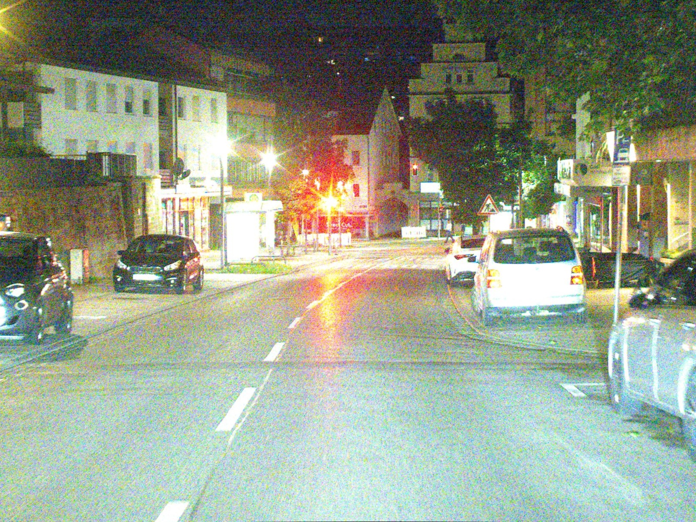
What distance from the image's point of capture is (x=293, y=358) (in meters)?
17.9

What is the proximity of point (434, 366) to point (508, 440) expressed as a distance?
19.1 feet

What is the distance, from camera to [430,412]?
1278 cm

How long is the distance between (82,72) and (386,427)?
62836mm

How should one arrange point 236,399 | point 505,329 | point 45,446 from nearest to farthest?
point 45,446 < point 236,399 < point 505,329

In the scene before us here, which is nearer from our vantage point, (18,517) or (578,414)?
(18,517)

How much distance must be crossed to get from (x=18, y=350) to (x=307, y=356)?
3921 millimetres

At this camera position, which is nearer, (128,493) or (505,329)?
(128,493)

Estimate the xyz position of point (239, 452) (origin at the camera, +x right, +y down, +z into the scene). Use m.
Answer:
(-0.76, 1.32, 10.39)

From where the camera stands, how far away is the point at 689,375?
10.3m

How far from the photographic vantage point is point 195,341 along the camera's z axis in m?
21.2

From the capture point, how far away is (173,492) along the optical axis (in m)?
8.91

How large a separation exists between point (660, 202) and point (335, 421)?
31712 millimetres

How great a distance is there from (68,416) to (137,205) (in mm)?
38561

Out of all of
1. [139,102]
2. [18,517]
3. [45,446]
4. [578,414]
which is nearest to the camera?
[18,517]

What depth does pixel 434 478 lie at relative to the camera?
9242 millimetres

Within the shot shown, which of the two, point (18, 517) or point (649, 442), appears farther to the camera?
point (649, 442)

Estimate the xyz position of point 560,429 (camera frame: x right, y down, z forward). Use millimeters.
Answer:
(1655, 1306, 11581)

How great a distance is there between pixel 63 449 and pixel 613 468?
3879 millimetres

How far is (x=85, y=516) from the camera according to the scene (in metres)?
8.14

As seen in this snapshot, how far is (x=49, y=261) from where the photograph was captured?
20.9m

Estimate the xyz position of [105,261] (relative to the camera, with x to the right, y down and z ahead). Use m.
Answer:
(-7.27, 0.02, 44.81)

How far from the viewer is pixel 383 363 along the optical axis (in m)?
17.3
